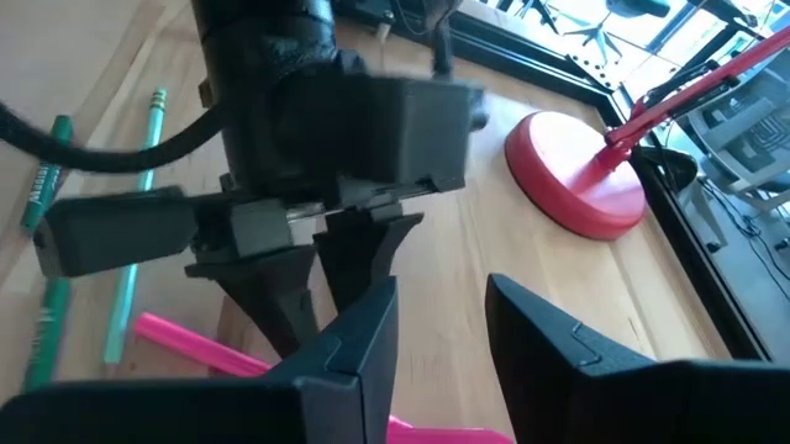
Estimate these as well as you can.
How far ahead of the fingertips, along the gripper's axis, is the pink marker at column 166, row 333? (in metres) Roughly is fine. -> 0.06 m
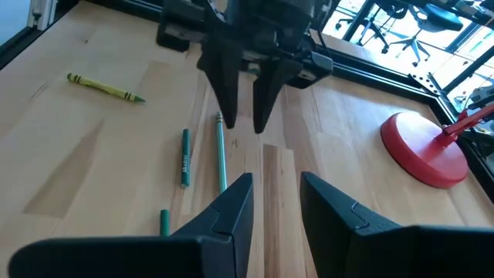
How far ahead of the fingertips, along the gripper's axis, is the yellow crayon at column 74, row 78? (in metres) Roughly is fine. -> 0.21 m
